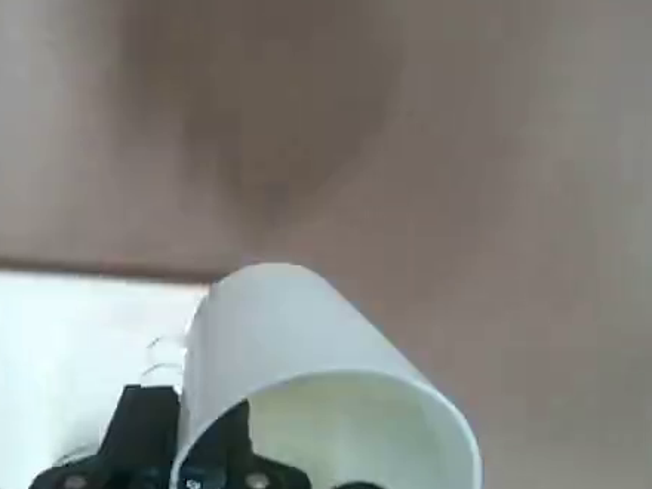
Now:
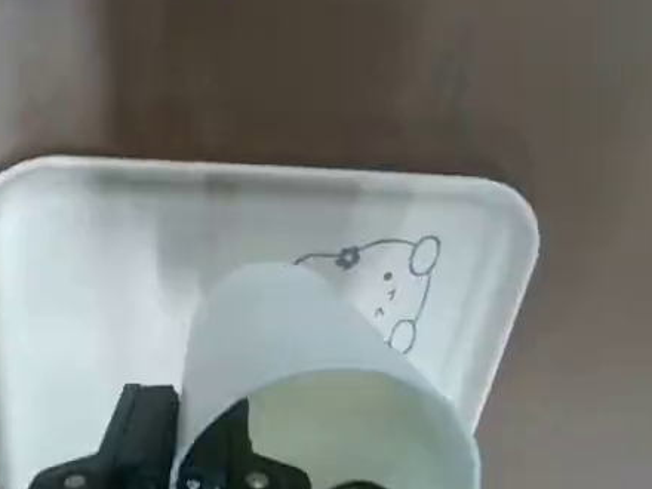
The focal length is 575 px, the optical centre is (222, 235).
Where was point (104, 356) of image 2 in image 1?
[11, 403]
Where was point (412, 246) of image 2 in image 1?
hidden
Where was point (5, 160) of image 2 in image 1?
out of view
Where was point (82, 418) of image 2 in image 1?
out of view
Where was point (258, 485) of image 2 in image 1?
on the gripper
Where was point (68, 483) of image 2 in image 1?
on the gripper
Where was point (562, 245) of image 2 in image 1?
hidden
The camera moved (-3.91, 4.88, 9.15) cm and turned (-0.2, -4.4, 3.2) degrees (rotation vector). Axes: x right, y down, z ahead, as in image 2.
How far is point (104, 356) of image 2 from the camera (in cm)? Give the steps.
Match in image 1: (11, 403)
Lens distortion: small
Without the rotation = (11, 403) rotated by (0.2, 4.4, -3.2) degrees = (69, 407)
Parallax in y = 407 - 356 = 51 px
Pixels from centre = 407 - 235 = 172 px
Depth = (focal length * move down - pixels from centre * move ahead) / parallax = (575 * 4.88 - 172 * 9.15) / 51 = (2806 - 1573.8) / 51 = 1232.2 / 51 = 24.2 cm
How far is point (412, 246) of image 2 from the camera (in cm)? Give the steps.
Match in image 1: hidden, so can't triangulate
Estimated depth ≈ 23.4 cm
